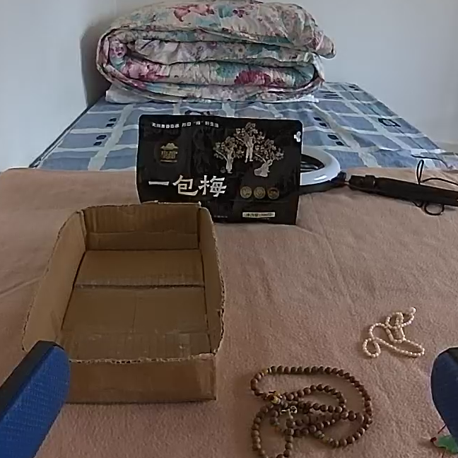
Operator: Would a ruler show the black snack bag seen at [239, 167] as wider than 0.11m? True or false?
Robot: True.
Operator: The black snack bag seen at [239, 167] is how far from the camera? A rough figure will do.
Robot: 0.62m.
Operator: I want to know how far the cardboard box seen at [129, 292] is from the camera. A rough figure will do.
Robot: 0.47m.
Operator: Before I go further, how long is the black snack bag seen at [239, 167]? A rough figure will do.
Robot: 0.23m.
